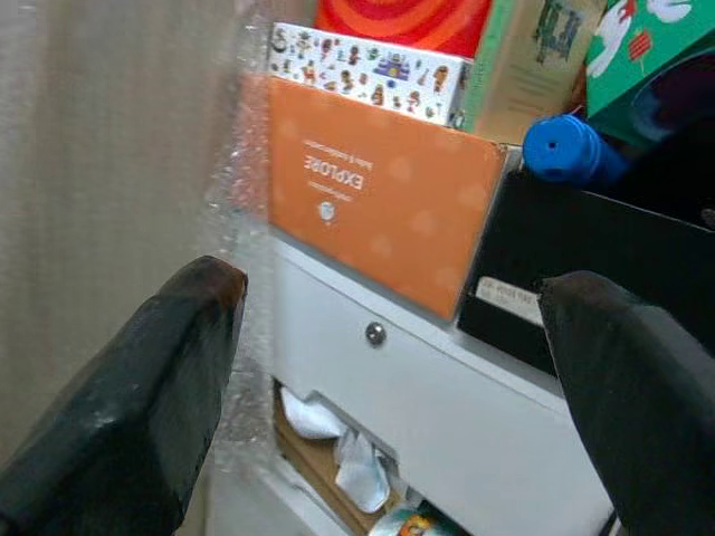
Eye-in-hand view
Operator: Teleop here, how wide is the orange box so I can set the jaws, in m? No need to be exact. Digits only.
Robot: 0.14
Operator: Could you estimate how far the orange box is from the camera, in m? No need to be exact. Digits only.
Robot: 0.38
